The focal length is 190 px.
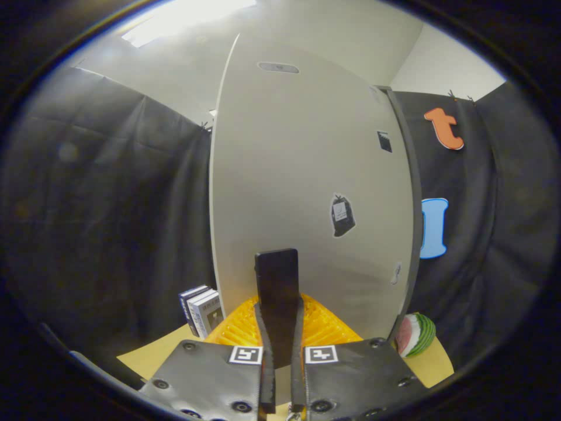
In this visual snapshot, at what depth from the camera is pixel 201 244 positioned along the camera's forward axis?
0.94m

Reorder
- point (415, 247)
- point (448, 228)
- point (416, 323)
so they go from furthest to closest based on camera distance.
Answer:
point (448, 228) > point (416, 323) > point (415, 247)

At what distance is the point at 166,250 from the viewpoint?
75.9 cm

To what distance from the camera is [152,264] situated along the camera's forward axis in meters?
0.68

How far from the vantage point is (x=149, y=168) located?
696 mm

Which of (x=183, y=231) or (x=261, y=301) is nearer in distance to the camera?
(x=261, y=301)

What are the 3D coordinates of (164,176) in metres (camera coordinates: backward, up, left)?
(-0.774, 0.190, 0.547)

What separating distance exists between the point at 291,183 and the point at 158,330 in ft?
3.18

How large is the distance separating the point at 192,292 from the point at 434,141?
4.289ft

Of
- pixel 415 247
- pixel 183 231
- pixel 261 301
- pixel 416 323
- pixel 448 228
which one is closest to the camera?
pixel 261 301

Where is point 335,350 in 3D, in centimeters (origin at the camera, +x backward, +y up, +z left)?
(-6.1, -7.2, -2.5)

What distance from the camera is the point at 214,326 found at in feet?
2.01

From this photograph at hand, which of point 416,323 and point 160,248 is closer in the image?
point 416,323

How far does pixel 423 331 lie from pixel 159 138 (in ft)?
4.74

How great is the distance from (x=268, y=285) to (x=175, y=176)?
2.968ft

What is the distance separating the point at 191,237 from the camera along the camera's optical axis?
89.7 cm

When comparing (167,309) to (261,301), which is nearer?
(261,301)

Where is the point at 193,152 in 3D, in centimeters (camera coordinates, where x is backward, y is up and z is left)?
(-93.0, 36.9, 47.8)

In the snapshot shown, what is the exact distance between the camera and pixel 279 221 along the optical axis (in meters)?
0.17

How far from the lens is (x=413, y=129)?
673mm

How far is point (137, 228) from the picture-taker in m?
0.64

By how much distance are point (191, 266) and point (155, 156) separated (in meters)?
0.64

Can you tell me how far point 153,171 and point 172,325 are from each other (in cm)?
84.5
